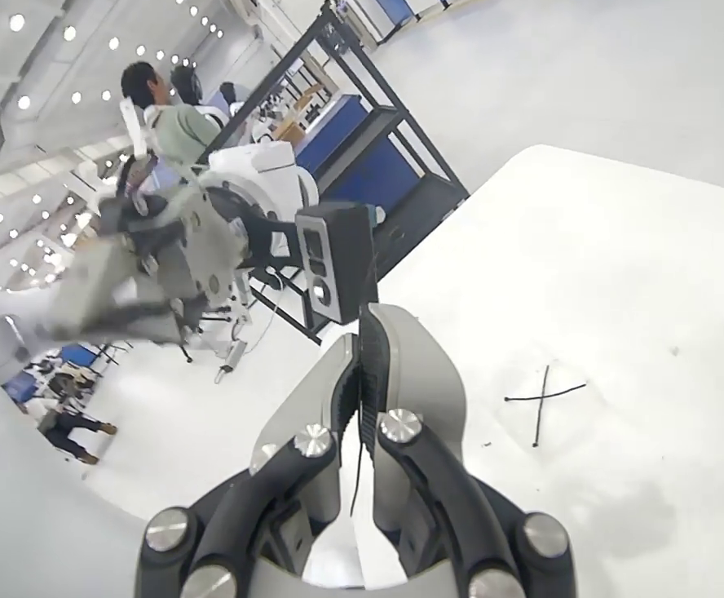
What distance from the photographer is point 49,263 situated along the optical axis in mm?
5598

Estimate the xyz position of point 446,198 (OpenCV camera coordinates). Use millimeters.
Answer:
(334, -365, 1481)

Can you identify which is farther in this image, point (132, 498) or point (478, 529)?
point (132, 498)

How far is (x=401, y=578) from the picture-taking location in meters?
0.39

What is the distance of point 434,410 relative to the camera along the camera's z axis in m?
0.10

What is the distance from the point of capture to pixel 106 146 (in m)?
6.23

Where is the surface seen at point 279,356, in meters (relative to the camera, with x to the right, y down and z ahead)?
(-0.538, 0.415, 2.760)

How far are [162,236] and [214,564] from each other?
18.3 cm

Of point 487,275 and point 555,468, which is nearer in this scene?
point 555,468

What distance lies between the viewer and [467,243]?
0.72 metres

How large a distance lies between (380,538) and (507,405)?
22.1cm

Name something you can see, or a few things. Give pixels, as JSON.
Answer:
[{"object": "thin strip", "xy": [359, 471]}]

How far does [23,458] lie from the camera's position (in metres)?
0.37

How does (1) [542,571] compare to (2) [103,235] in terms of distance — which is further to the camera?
(2) [103,235]

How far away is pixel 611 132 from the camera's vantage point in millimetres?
1731

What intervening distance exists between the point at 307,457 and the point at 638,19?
2.98 meters

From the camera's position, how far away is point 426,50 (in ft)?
15.87

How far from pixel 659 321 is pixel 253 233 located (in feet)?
1.31
